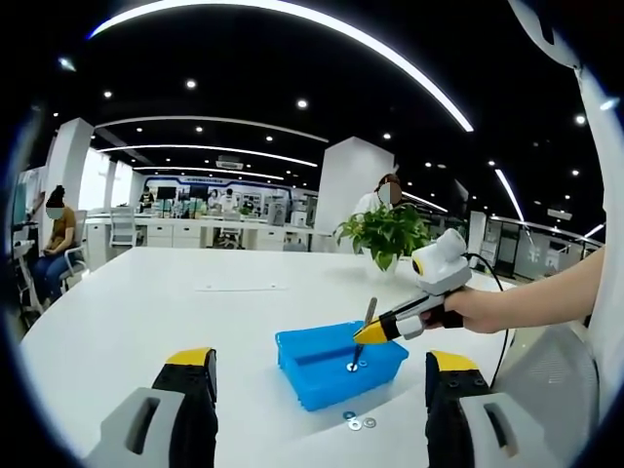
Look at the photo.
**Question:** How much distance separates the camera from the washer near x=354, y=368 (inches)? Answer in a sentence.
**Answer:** In this image, the depth of the washer near x=354, y=368 is roughly 11.2 in.

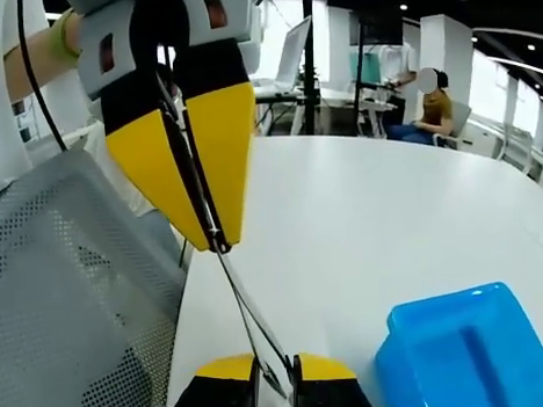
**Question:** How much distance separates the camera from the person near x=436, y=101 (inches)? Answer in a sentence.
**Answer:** In this image, the depth of the person near x=436, y=101 is roughly 63.2 in.

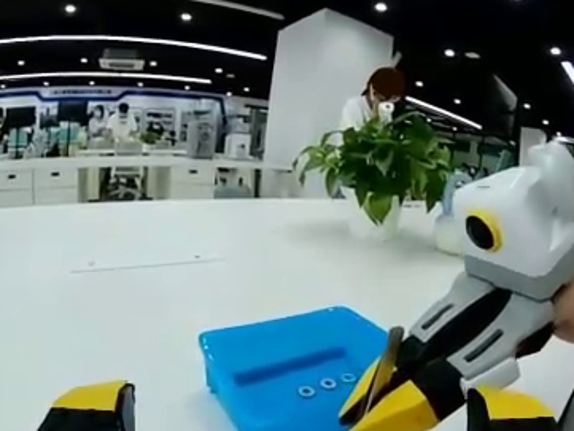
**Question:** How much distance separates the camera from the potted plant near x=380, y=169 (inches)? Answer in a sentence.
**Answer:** In this image, the depth of the potted plant near x=380, y=169 is roughly 27.6 in.

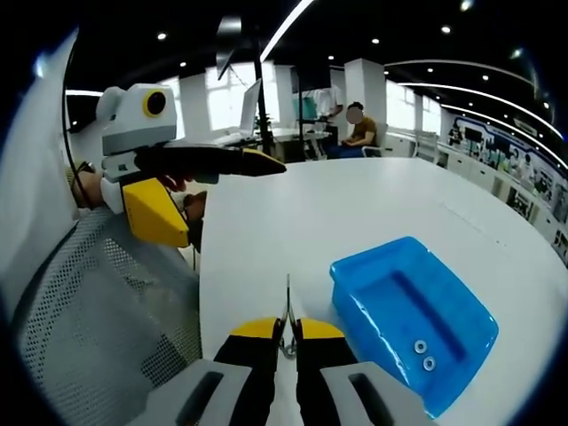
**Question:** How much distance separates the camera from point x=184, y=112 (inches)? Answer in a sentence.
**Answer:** In this image, the depth of point x=184, y=112 is roughly 119.4 in.

